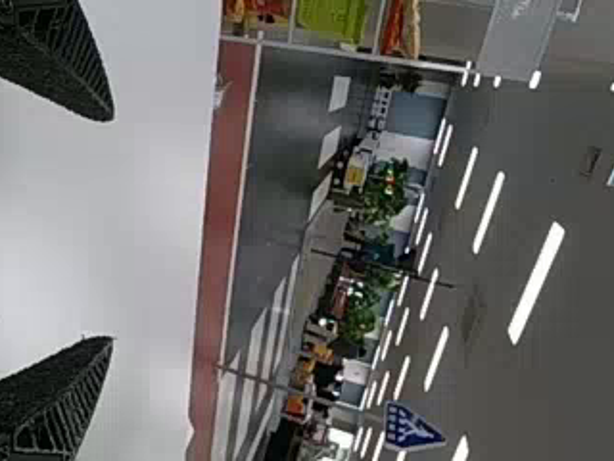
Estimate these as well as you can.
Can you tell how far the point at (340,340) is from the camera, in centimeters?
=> 1018.5 centimeters
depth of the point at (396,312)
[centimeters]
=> 1151.9 centimeters
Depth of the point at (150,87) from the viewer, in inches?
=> 14.9 inches
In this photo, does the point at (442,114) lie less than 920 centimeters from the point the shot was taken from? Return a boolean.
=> false
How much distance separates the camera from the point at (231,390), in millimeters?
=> 4490 millimeters
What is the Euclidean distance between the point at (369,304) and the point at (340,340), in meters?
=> 1.461 meters
